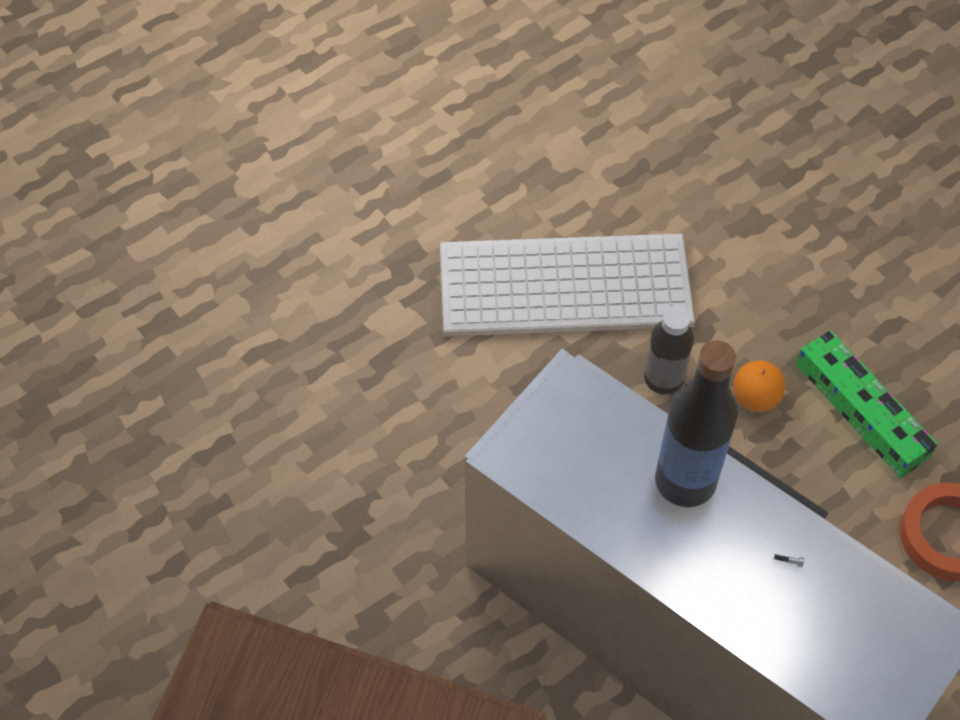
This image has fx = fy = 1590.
Input: What's the length of the vector from the spot at (x=53, y=644) to the keyboard at (x=562, y=284), in m? A rough figure will do. Just the number.
Output: 0.7
Input: What's the length of the vector from the box at (x=866, y=404) to the spot at (x=869, y=643), in m? A rough figure will do. Just the number.
Output: 0.4
Input: What's the length of the vector from the bottle at (x=669, y=352) to the spot at (x=608, y=238), in m? A rough figure will do. Just the number.
Output: 0.2
Input: What's the length of the vector from the spot at (x=924, y=489) to the spot at (x=646, y=530), in m? A rough figure will do. Just the number.
Output: 0.4
Input: What's the length of the vector from the spot at (x=356, y=106) to the spot at (x=672, y=290), in m? A rough figure will do. Just the number.
Output: 0.5
Input: depth of the keyboard at (x=562, y=284)
(Unit: m) A rough figure will do. Just the number.
Output: 1.9
Input: How far into the scene is the spot at (x=53, y=644), counting from the camera, in m? A rough figure will do. Just the number.
Output: 1.7
Input: Out of the spot at (x=356, y=106) and the bottle at (x=669, y=352), which one is the farther away?
Output: spot at (x=356, y=106)
